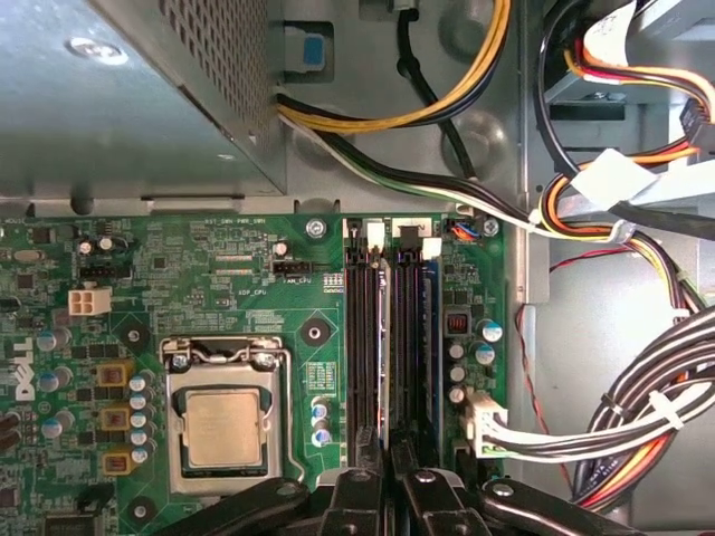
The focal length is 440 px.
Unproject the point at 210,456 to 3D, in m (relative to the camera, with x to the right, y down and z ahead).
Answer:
(-0.060, 0.075, 0.181)

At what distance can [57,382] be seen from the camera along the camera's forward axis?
0.578 feet

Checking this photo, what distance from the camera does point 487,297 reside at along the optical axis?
0.188m

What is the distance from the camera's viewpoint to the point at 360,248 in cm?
18.1

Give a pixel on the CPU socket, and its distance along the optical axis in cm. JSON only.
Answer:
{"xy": [223, 431], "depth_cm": 18.1}

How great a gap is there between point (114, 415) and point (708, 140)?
8.63 inches

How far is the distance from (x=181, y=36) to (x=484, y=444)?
16.0cm

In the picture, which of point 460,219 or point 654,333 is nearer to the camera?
point 460,219

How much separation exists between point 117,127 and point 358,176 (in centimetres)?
11.6

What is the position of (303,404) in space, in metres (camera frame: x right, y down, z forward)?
(-0.022, 0.055, 0.187)

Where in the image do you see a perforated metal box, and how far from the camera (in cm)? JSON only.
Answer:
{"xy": [134, 99], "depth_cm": 7.3}

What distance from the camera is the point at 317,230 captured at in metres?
0.183

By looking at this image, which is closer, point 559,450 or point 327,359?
point 559,450

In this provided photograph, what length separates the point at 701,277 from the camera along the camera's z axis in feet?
0.474

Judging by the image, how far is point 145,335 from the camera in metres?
0.183

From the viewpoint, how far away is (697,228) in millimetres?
123

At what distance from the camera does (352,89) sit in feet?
0.633

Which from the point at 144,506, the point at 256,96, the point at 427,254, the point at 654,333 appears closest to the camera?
the point at 256,96

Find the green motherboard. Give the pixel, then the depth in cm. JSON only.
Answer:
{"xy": [145, 268], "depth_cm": 18.3}

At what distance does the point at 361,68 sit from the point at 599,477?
18.1cm
